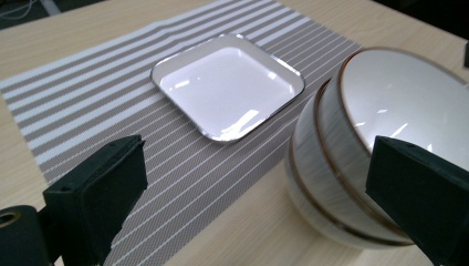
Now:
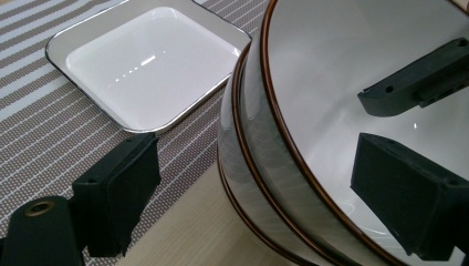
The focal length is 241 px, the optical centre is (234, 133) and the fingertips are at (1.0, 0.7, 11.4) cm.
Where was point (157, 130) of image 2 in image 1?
[232, 139]
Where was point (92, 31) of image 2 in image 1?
[180, 62]
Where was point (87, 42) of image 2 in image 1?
[177, 70]
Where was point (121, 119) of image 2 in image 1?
[202, 128]
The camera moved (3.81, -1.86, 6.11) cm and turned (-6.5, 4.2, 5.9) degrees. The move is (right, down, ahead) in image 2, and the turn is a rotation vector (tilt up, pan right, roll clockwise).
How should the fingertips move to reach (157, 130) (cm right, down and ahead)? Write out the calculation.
Match in image 1: (232, 139)
Lens distortion: small
Corrected for the turn = (232, 139) rotated by (6.5, -4.2, -5.9) degrees = (213, 113)
Shift in x = 213 - 157 = 56 px
Pixels from centre = 213 - 234 = -21 px
Depth = (focal length · move right - pixels from centre · move ahead) / shift = (241 · 3.81 - (-21) · 6.11) / 56 = (918.21 - (-128.31)) / 56 = 1046.52 / 56 = 18.7 cm
Right of the camera = (x - centre x) · depth / focal length = (157 - 234) · 18.7 / 241 = -6.0 cm
Down from the camera = (y - centre y) · depth / focal length = (130 - 133) · 18.7 / 241 = -0.2 cm
Offset = (right, down, depth) - fingertips = (-6.0, -0.2, 18.7) - (1.0, 0.7, 11.4) = (-7.0, -0.9, 7.3) cm
Would closing now pinch that exact spot? no
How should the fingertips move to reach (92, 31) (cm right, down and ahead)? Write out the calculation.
Match in image 1: (180, 62)
Lens distortion: small
Corrected for the turn = (180, 62) rotated by (6.5, -4.2, -5.9) degrees = (150, 37)
Shift in x = 150 - 92 = 58 px
Pixels from centre = 150 - 234 = -84 px
Depth = (focal length · move right - pixels from centre · move ahead) / shift = (241 · 3.81 - (-84) · 6.11) / 58 = (918.21 - (-513.24)) / 58 = 1431.45 / 58 = 24.7 cm
Right of the camera ≈ -14.7 cm
Down from the camera ≈ -10.5 cm
Offset = (right, down, depth) - fingertips = (-14.7, -10.5, 24.7) - (1.0, 0.7, 11.4) = (-15.7, -11.2, 13.3) cm
Would closing now pinch that exact spot? no
